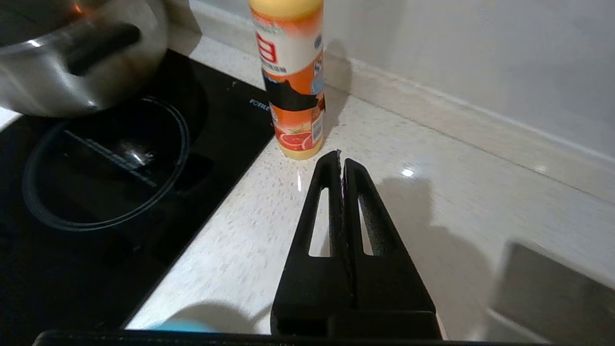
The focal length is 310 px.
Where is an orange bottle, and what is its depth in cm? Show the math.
Position in the image: (291, 81)
Edges: (263, 80), (324, 79)
Span in pixels = sqrt((324 - 263)^2 + (80 - 79)^2) = 61 px
Physical span ≈ 5.2 cm
Depth = focal length * physical span / span in pixels = 310 * 5.2 / 61 = 26.4 cm
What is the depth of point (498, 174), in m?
0.346
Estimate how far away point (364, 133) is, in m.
0.378
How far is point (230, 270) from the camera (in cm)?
30.3
